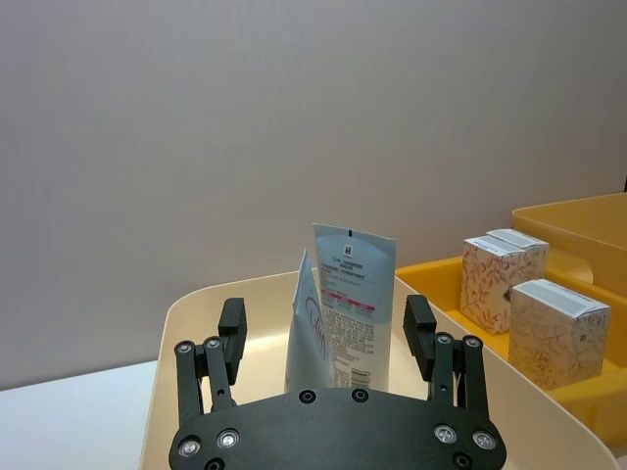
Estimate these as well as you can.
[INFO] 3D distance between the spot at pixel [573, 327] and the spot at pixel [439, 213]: 237 millimeters.
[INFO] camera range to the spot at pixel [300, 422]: 115 millimeters.
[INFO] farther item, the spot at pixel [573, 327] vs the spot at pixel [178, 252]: The spot at pixel [178, 252].
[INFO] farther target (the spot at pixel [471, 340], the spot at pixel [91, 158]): The spot at pixel [91, 158].
